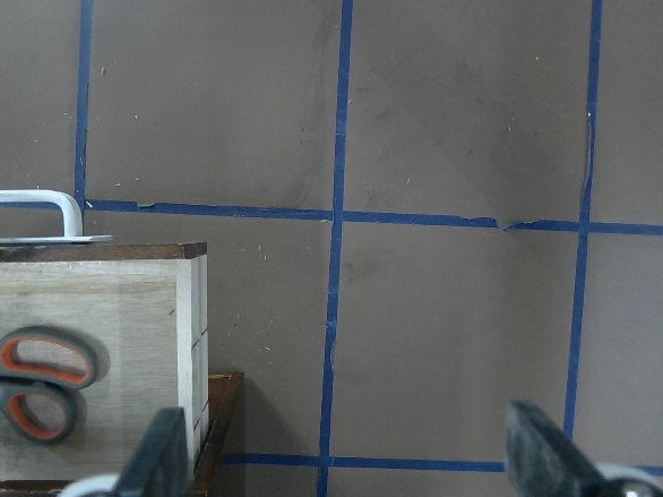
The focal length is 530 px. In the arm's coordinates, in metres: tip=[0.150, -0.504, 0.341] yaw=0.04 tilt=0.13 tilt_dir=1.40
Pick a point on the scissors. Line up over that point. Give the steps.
Scissors: pixel (18, 384)
Spot straight below the gripper: (310, 295)
Error right in the image ≈ -0.197 m
Error up in the image ≈ -0.037 m
Image right, in the arm's axes = (cos(yaw), sin(yaw)) = (cos(0.04), sin(0.04)) = (0.999, 0.040)
Image up, in the arm's axes = (-sin(yaw), cos(yaw)) = (-0.040, 0.999)
Move = error right × image right + error up × image up = -0.197 × (0.999, 0.040) + (-0.037) × (-0.040, 0.999) = (-0.195, -0.045) m
New position = tip + move = (0.150, -0.504) + (-0.195, -0.045) = (-0.045, -0.549) m
Length of the move = √((-0.195)² + (-0.045)²) = 0.200 m
Lined up before moving (within 0.02 m)? 0.200 ≥ 0.02, so no
